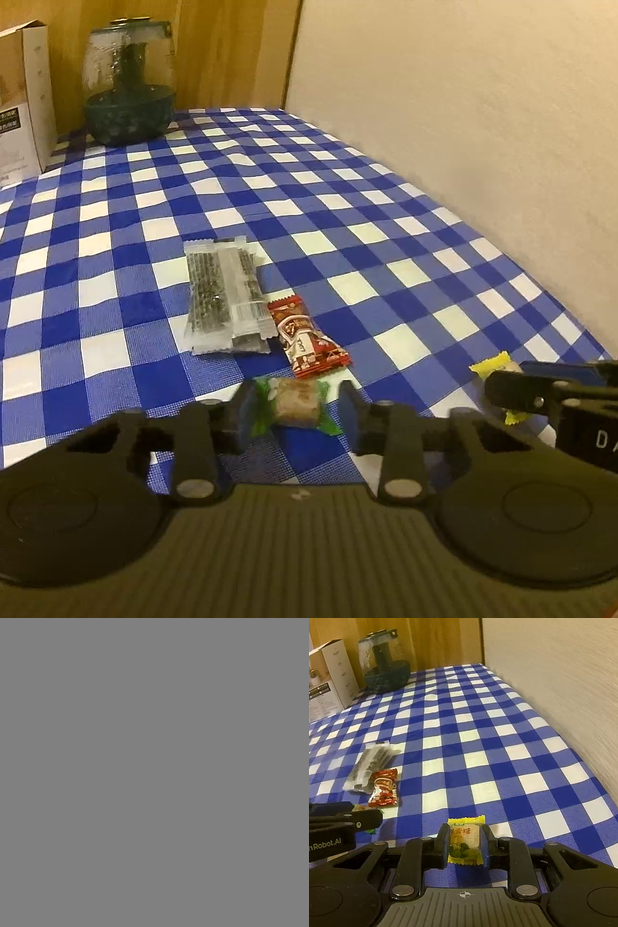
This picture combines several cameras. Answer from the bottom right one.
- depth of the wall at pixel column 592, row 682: 190 mm
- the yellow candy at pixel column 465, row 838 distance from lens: 135 mm
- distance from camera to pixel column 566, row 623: 192 mm
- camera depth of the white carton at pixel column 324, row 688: 413 mm
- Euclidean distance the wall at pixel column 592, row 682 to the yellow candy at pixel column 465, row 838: 212 mm
